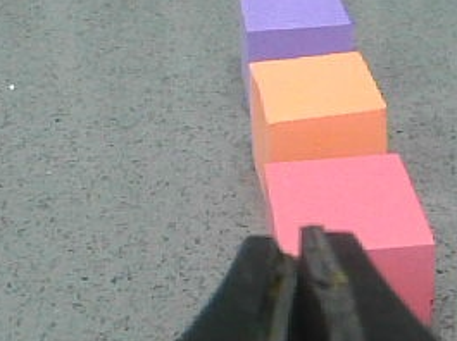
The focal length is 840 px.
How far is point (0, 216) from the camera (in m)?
0.434
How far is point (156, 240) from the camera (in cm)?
41.7
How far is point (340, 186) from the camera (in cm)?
35.2
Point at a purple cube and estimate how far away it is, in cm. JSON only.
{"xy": [290, 21], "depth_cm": 49.2}
